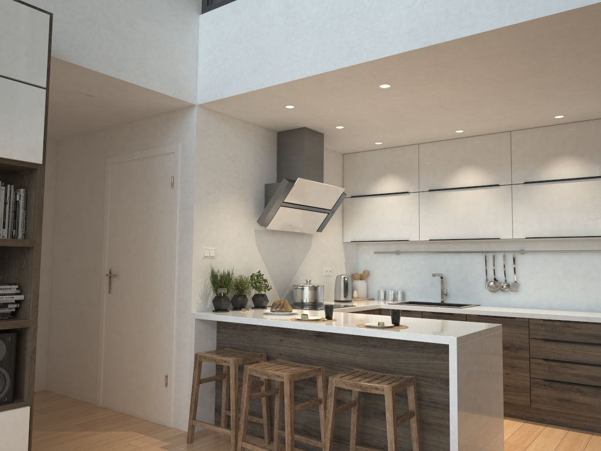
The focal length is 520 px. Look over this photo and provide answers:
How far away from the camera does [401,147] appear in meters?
5.19

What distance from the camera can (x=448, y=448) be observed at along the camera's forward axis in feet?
9.31

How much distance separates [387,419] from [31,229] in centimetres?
203

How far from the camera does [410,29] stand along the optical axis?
2.90 meters

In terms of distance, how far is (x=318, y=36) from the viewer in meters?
3.28

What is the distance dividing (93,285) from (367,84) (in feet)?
9.62

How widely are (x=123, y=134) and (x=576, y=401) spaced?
4184 millimetres

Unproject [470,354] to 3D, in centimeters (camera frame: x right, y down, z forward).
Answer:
(91, 69, 278)

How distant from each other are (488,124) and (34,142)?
344cm

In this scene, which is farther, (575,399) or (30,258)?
(575,399)

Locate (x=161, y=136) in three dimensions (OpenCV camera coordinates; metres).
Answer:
(-1.11, -0.71, 4.15)

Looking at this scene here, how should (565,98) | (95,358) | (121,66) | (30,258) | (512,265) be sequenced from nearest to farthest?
(30,258) < (121,66) < (565,98) < (95,358) < (512,265)

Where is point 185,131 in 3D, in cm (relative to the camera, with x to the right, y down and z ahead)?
(-88, -72, 399)

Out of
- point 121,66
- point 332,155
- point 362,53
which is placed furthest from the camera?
point 332,155

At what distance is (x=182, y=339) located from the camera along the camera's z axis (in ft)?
12.6

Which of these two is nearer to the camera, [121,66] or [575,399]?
[121,66]

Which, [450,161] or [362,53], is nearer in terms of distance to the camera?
[362,53]

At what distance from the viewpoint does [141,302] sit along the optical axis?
4155 mm

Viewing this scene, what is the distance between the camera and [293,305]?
451cm

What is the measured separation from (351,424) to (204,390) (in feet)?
4.15

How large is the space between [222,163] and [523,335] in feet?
9.03

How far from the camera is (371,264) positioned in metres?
5.65

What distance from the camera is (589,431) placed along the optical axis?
386 centimetres
